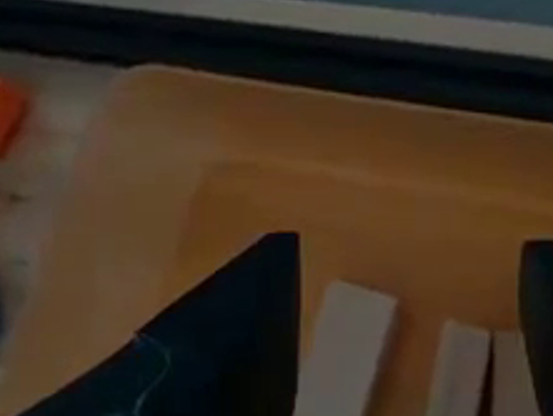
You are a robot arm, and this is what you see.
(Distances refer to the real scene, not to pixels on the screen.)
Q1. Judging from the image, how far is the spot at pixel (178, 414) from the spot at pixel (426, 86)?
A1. 25.0 cm

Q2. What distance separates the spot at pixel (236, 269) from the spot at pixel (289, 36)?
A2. 23.2 cm

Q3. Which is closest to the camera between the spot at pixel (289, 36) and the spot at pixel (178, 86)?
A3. the spot at pixel (178, 86)

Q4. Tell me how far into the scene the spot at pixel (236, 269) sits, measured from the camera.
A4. 9.6 cm

